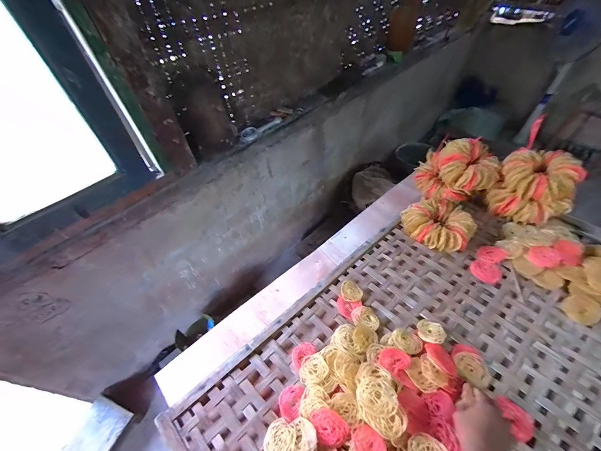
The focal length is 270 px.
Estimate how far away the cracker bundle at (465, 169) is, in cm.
81.3
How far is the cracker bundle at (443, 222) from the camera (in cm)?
81.5
